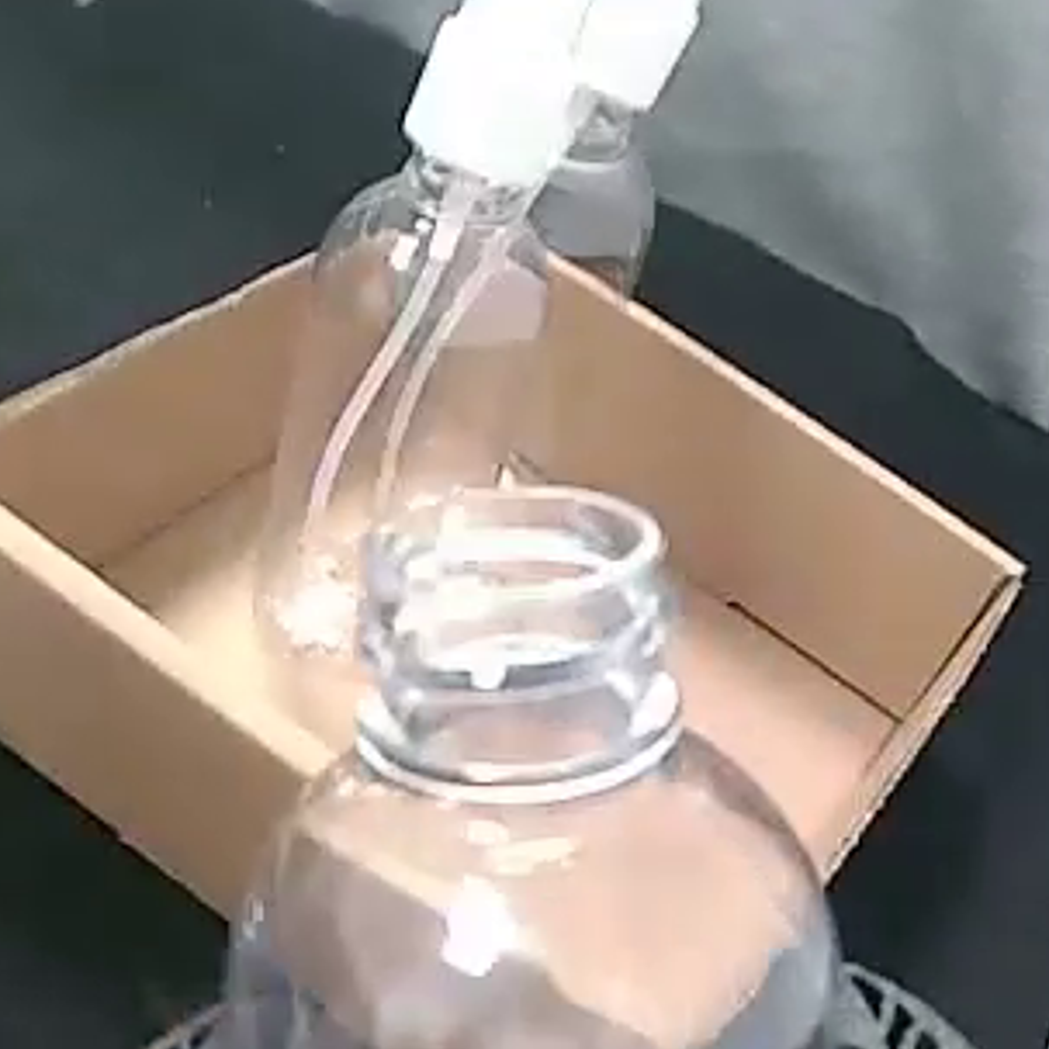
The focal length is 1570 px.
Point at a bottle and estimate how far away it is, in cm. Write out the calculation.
Position in the image: (431, 282)
Edges: (313, 292), (537, 338)
Span in the image = sqrt((537 - 313)^2 + (338 - 292)^2) = 229 px
True span: about 3.9 cm
Depth = focal length * true span / span in the image = 1570 * 3.9 / 229 = 26.7 cm
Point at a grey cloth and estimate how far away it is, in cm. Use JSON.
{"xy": [1029, 150], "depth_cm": 36.3}
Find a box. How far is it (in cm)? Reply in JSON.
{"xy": [53, 624], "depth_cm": 25.5}
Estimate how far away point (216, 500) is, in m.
0.33
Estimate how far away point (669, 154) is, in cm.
43.7
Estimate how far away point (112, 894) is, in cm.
27.6
